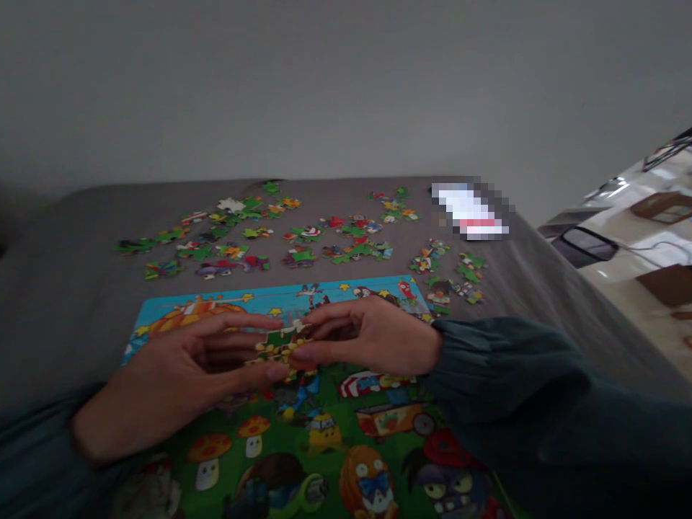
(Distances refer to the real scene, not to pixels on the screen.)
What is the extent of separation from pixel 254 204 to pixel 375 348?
1.012 ft

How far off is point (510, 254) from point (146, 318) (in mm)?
466

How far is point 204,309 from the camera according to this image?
23.8cm

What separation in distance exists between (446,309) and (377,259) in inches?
4.57

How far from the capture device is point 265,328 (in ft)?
0.592

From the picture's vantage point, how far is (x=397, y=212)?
1.235 ft

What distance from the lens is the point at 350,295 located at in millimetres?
269

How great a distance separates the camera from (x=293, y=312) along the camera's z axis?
24.8cm

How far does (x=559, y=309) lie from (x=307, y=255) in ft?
1.089

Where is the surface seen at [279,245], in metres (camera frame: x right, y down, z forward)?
(-0.087, -0.024, 0.304)

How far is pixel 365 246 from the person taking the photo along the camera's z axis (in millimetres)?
319

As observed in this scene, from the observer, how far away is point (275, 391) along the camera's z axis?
0.197 meters

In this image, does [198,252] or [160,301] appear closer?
[160,301]

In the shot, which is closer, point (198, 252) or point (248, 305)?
point (248, 305)

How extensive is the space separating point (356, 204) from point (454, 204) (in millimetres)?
172

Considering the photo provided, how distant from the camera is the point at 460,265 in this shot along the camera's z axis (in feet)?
1.051

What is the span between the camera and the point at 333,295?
267mm

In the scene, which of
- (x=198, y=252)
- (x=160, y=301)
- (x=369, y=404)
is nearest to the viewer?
(x=369, y=404)

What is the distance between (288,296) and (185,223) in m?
0.195

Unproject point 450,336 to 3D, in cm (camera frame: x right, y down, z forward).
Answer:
(7.8, 7.7, 17.2)

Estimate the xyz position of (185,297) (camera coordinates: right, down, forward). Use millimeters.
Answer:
(-171, 55, 245)

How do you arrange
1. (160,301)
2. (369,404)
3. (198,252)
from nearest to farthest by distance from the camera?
1. (369,404)
2. (160,301)
3. (198,252)
